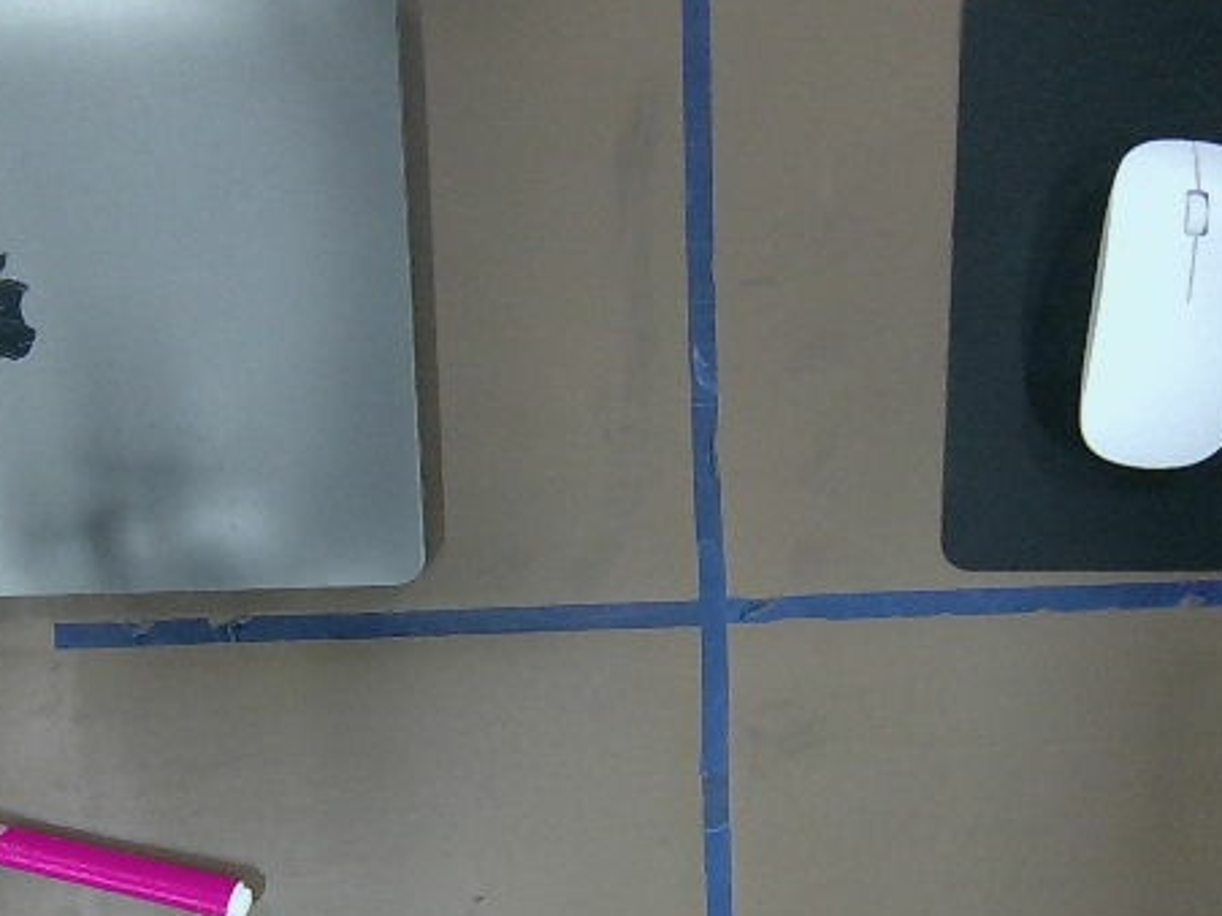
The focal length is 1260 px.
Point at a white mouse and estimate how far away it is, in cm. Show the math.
Location: (1188, 245)
Edges: (1155, 467), (1205, 141)
Apparent span = √((1205 - 1155)² + (467 - 141)²) = 330 px
True span ≈ 11.1 cm
Distance = focal length × true span / apparent span = 1260 × 11.1 / 330 = 42.4 cm
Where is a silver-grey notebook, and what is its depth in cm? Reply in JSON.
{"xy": [66, 277], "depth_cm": 45.3}
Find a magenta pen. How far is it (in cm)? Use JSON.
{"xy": [144, 879], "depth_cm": 48.7}
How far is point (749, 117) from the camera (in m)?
0.45
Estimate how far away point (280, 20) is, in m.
0.44
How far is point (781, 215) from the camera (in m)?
0.45
